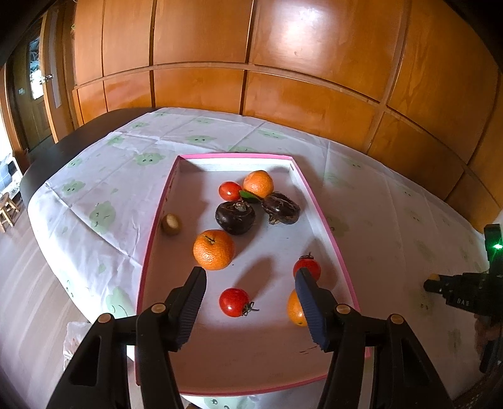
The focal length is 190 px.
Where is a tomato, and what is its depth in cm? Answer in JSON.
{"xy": [308, 261], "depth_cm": 17.8}
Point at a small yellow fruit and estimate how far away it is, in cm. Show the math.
Position in the image: (172, 226)
Opposite edges: (171, 213), (171, 235)
Size in pixels = 235 - 213 = 22 px
Real size: about 2.3 cm
Depth = focal length * real size / size in pixels = 190 * 2.3 / 22 = 19.9 cm
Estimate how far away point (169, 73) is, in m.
0.480
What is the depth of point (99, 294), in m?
0.148
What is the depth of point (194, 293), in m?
0.091
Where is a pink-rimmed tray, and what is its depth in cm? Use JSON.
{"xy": [259, 352], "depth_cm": 13.6}
